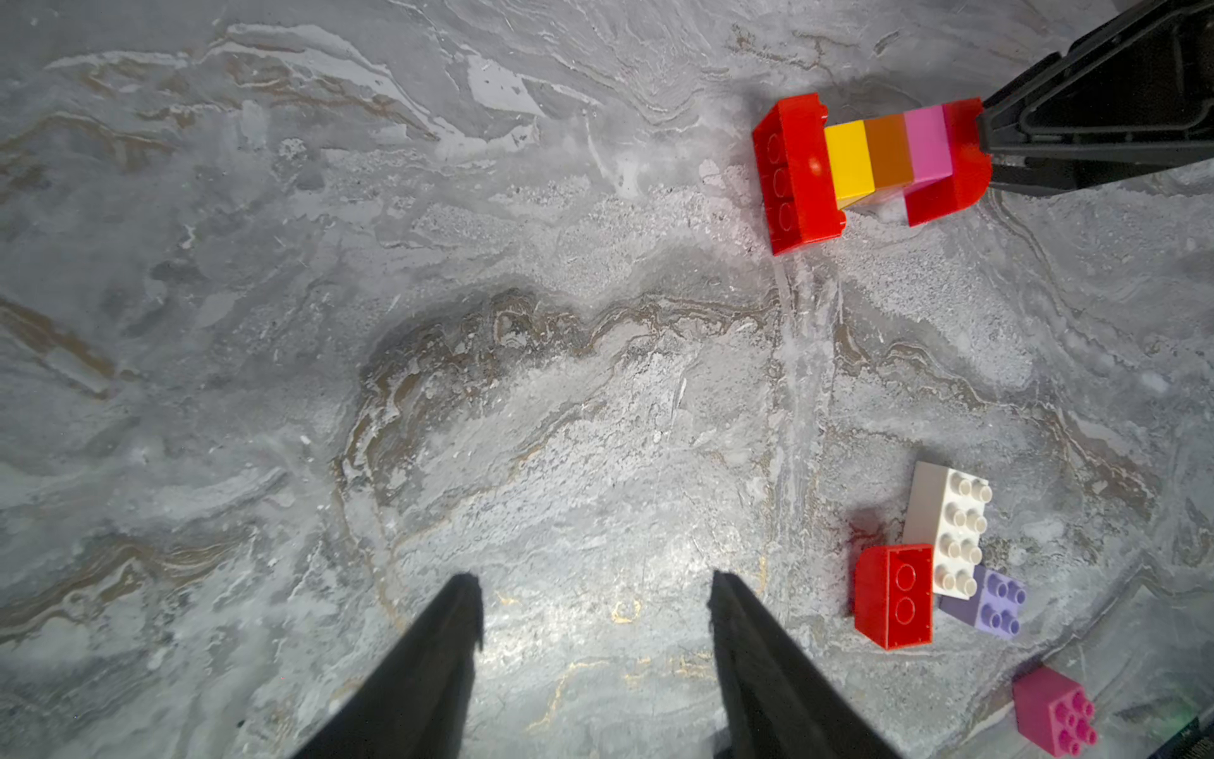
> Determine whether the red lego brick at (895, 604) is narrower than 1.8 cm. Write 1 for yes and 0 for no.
0
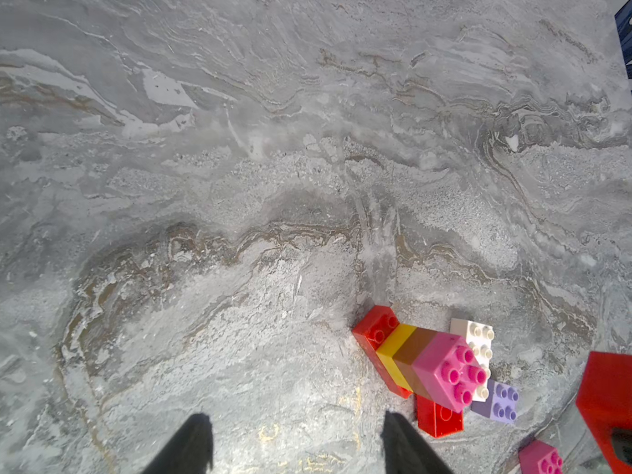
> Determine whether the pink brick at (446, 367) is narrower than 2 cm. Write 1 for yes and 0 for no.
0
